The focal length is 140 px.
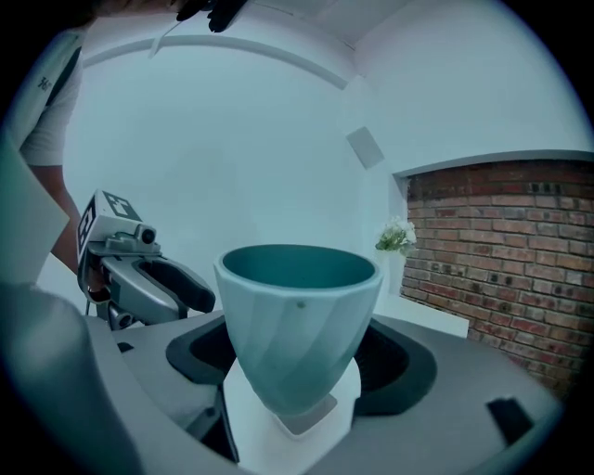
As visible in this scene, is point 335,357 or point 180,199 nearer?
point 335,357

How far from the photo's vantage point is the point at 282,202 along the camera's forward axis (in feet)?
1.826

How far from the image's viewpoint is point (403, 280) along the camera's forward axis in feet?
2.320

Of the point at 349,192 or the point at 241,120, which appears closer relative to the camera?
the point at 241,120

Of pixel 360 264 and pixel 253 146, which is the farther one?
pixel 253 146

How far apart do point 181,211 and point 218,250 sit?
191 millimetres

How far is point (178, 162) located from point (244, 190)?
269 millimetres

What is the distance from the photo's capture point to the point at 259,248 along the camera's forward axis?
102 mm

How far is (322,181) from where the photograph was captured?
2.084 feet

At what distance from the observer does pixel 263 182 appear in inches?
20.34

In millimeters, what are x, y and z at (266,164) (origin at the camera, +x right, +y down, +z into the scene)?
(-124, -297, 516)

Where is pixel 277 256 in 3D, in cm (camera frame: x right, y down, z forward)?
(-1.5, 1.4, 10.6)

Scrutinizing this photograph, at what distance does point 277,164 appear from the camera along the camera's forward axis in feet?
1.752

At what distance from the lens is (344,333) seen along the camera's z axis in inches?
2.23

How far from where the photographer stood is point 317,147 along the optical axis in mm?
613

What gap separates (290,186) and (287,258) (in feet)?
1.696

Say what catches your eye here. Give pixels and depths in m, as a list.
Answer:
- cup [299,325]: 0.051 m

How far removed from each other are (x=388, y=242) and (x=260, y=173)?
54.9cm
